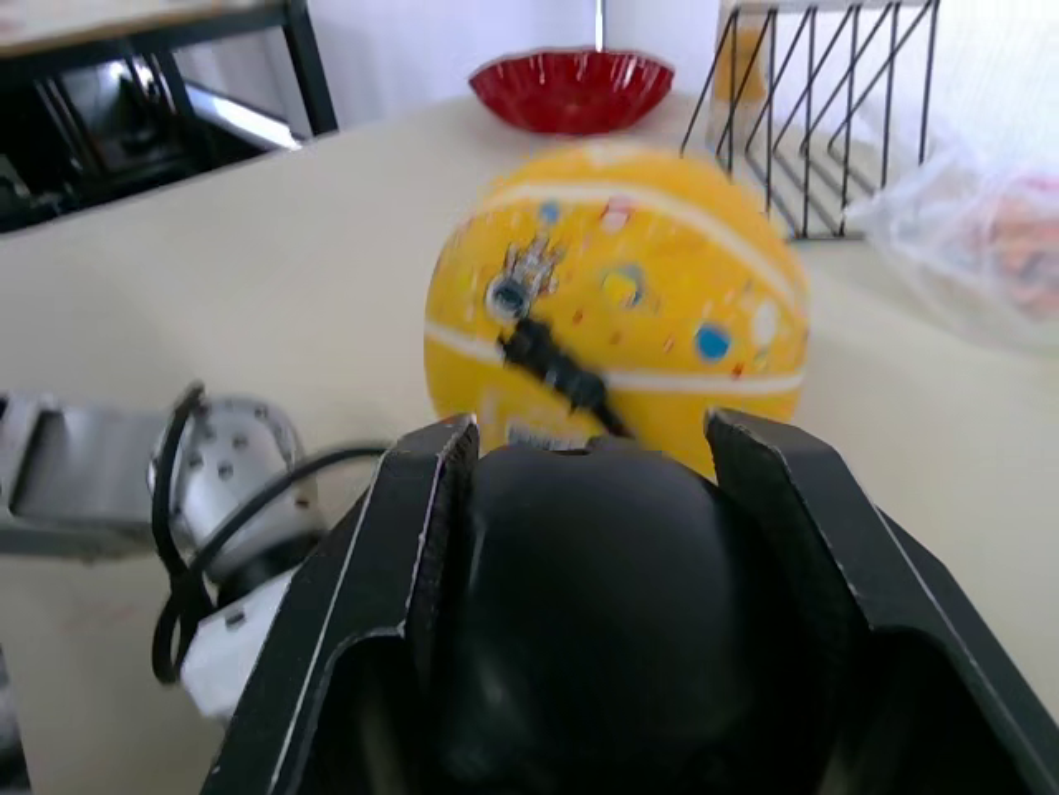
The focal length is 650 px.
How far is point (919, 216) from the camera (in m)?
0.475
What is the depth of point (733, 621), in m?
0.064
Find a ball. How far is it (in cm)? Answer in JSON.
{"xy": [621, 298], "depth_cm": 24.0}
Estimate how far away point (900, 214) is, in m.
0.477
